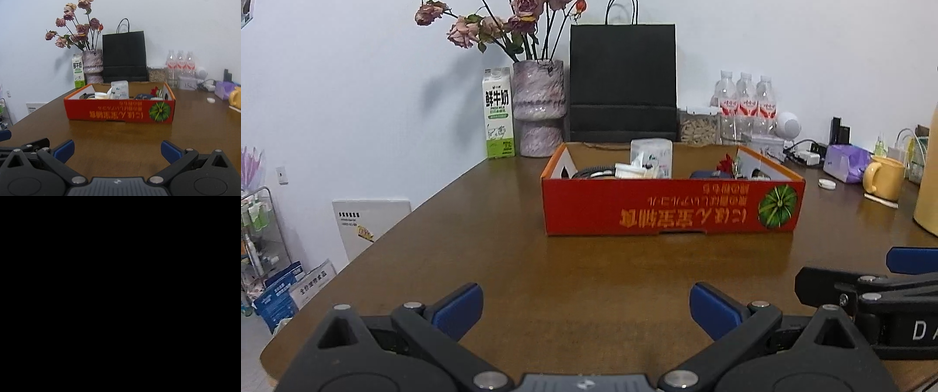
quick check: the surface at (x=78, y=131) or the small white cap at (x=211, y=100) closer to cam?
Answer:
the surface at (x=78, y=131)
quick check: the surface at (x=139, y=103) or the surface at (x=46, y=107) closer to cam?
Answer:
the surface at (x=139, y=103)
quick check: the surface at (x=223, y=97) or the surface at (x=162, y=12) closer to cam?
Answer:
the surface at (x=223, y=97)
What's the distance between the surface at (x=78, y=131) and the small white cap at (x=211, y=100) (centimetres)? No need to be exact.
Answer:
approx. 55 centimetres
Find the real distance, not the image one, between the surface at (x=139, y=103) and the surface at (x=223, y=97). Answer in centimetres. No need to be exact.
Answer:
approx. 47 centimetres
